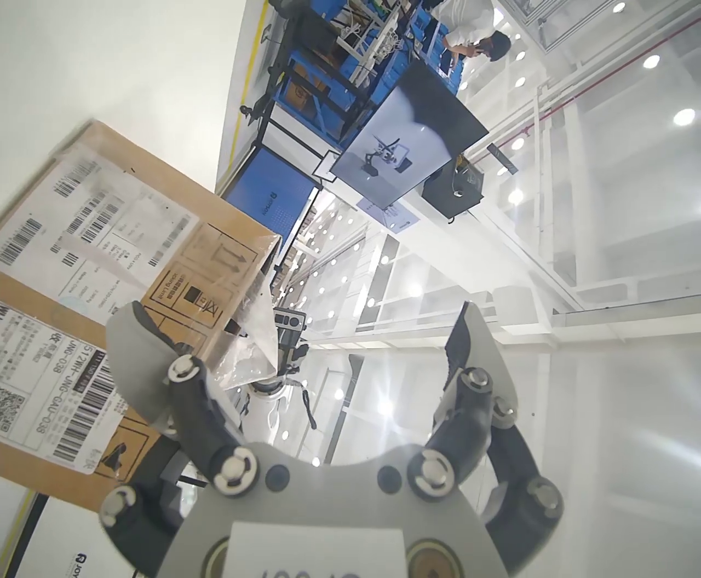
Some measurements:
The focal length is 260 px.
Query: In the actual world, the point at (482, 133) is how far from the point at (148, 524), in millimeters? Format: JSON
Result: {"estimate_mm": 2714}
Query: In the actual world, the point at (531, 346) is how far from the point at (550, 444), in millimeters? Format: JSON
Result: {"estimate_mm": 1975}
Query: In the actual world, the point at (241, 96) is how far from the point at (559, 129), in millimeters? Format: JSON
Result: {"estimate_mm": 6562}
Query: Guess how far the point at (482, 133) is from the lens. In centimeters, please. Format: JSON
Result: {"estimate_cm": 205.1}
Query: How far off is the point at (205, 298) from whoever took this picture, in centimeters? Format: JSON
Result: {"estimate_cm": 19.9}
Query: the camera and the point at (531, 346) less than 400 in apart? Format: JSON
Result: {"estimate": true}
